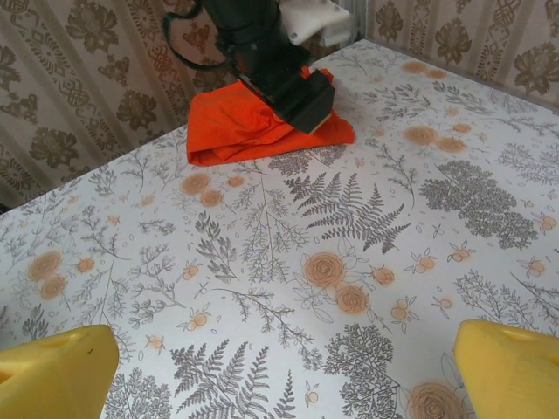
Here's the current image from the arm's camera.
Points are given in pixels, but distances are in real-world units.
measured distance pixel x=272, y=399 to pixel x=247, y=389 ... 2.2 cm
depth of pixel x=37, y=140 ... 51.9 cm
distance camera to pixel x=47, y=243 ... 42.5 cm
pixel x=272, y=399 camera distance ... 27.0 cm
camera range gap pixel x=37, y=67 over pixel x=404, y=290 ... 15.4 cm
excess range of pixel x=460, y=24 relative to pixel x=247, y=389 ... 25.2 cm
